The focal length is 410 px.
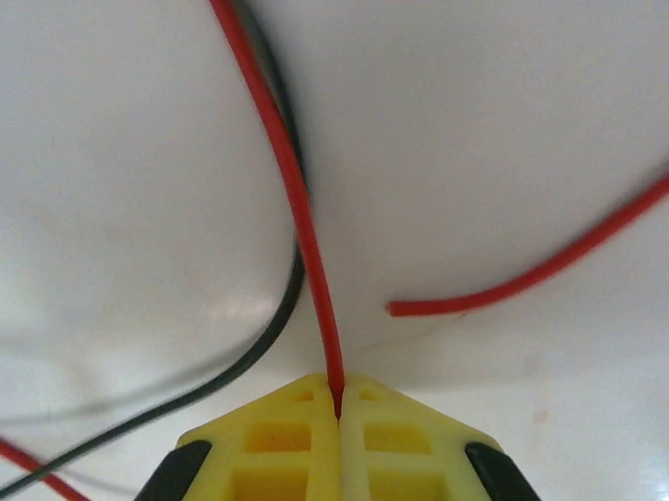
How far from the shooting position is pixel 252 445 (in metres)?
0.07

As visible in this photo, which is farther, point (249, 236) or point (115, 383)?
point (115, 383)

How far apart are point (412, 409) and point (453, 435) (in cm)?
1.0

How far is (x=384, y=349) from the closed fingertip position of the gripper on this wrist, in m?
0.01

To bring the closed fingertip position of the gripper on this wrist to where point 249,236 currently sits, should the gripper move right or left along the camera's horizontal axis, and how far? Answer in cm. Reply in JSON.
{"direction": "left", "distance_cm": 1.9}

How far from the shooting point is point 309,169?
80 mm

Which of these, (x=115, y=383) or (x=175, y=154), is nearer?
(x=175, y=154)

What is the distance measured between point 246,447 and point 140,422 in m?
0.06

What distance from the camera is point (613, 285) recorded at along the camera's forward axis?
82mm

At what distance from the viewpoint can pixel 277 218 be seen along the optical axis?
85mm

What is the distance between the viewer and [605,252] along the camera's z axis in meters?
0.08

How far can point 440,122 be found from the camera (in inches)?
2.89

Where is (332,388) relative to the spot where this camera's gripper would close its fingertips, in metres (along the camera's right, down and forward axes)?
(-0.001, -0.005, -0.010)

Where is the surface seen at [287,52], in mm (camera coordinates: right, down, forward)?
(-8, -35, 72)

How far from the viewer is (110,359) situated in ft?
0.35

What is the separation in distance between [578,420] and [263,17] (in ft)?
0.36

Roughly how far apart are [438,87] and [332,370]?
0.06m

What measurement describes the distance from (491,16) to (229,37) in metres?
0.04

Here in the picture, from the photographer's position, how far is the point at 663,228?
76 millimetres

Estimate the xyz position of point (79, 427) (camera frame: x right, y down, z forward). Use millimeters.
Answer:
(-74, 52, 118)

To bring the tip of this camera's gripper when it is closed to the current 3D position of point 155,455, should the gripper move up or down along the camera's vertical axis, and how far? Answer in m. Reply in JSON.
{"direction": "down", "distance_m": 0.027}

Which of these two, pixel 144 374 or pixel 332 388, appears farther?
pixel 144 374

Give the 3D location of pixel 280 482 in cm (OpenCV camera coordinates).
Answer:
(-0.8, 3.4, 6.0)

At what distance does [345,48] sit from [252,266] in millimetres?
47

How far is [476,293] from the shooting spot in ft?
0.28
